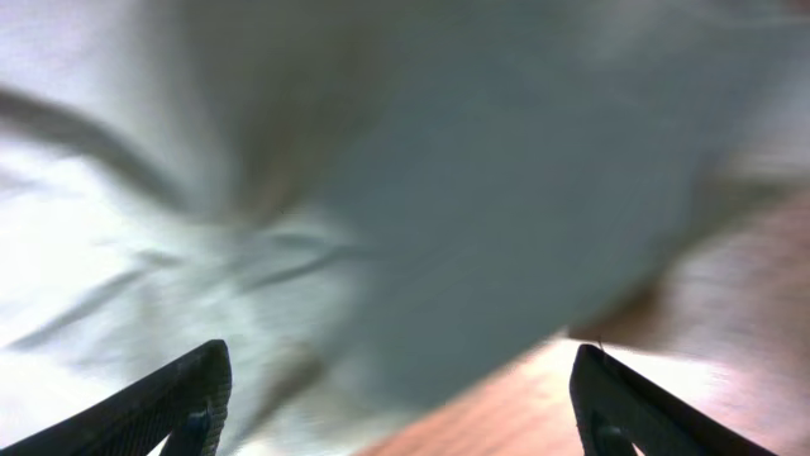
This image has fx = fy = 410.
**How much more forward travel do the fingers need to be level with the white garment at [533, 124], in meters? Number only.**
0.019

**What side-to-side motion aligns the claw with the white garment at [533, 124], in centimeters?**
right: 2.9

